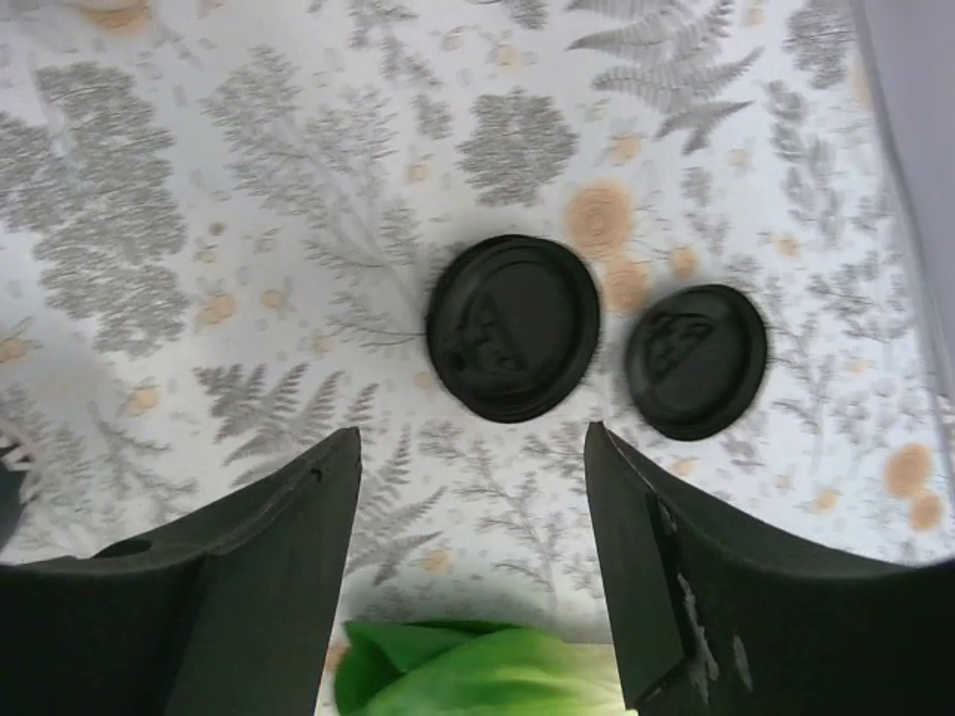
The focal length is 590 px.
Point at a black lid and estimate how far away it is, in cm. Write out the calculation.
Position in the image: (515, 305)
Edges: (513, 236), (513, 421)
Span in the image = 421 - 236 = 185 px
Real span ~ 9.3 cm
Depth = focal length * real span / span in the image = 590 * 9.3 / 185 = 29.7 cm
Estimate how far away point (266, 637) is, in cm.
8.2
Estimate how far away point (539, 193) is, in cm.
31.1
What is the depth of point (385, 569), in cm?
33.6
